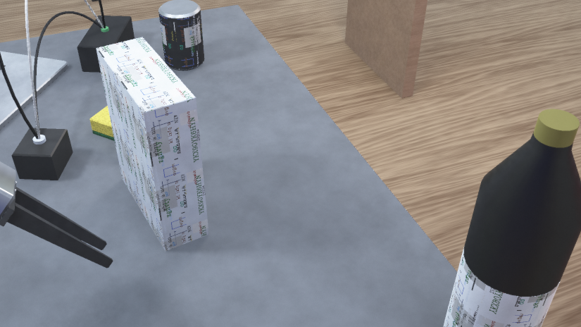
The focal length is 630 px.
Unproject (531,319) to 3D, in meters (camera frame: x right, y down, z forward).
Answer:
(0.219, 0.142, 0.571)

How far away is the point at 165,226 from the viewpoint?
772 mm

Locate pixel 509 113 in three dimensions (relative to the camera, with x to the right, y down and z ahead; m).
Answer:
(0.774, -0.175, 2.225)

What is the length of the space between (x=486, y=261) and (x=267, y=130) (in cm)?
52.7

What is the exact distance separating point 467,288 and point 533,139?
0.162 metres

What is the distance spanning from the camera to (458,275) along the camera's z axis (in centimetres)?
60.4

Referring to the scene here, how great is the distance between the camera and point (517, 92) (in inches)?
92.02

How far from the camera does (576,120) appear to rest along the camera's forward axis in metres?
0.485

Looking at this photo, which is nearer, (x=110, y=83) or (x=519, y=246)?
(x=519, y=246)

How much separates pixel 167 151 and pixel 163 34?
0.473 m

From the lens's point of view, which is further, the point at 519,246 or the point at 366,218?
the point at 366,218

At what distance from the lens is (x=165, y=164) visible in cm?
71.9

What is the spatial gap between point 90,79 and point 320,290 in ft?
2.050

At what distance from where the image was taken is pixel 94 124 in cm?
97.9

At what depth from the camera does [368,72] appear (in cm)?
243.9

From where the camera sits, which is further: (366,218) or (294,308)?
(366,218)

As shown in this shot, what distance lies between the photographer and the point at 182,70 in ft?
3.781

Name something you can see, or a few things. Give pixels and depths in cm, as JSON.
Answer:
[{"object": "bottle", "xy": [519, 239], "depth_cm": 51.1}, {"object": "can", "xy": [182, 34], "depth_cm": 110.8}, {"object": "box", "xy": [155, 140], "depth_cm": 69.4}]
